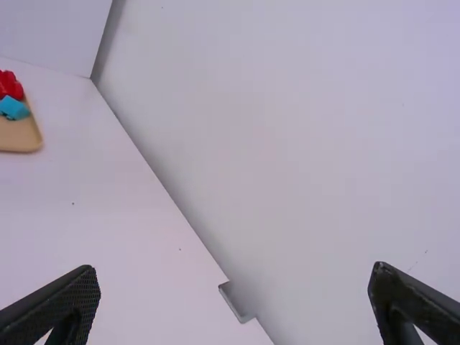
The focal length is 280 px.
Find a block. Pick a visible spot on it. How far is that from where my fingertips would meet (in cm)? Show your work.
Where the fingertips would meet: at (232, 279), depth: about 9.5 cm
Block: at (13, 109), depth: about 48.7 cm
Ahead = object depth - fingertip depth = 48.7 - 9.5 = 39.2 cm
Right of the fingertips: about -38.1 cm
Down from the fingertips: about -15.1 cm
Straight-line distance = sqrt(ahead^2 + right^2 + down^2) = sqrt(39.2^2 + (-38.1)^2 + (-15.1)^2) = 56.7 cm
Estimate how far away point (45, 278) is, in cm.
31.0
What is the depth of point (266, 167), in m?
0.437
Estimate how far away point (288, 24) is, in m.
0.416
